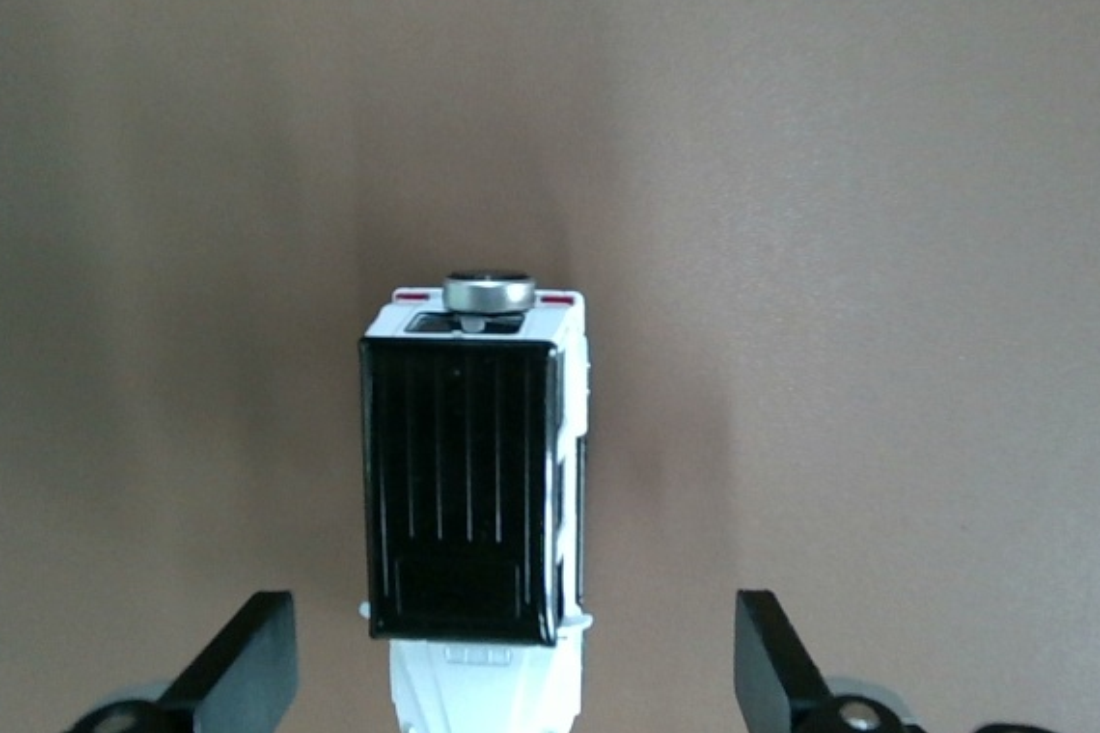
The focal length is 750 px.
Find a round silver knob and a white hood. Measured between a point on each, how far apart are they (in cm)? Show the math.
Round silver knob: pixel (489, 296), depth ≈ 16.3 cm
White hood: pixel (481, 701), depth ≈ 17.2 cm
Offset in the image plane ≈ 9.3 cm
Depth offset = 17.2 − 16.3 = 0.9 cm
Total distance = √(offset in the image plane² + depth offset²) = √(9.3² + 0.9²) = 9.3 cm
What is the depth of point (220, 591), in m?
0.225
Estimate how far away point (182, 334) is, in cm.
21.2
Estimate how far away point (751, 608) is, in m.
0.139
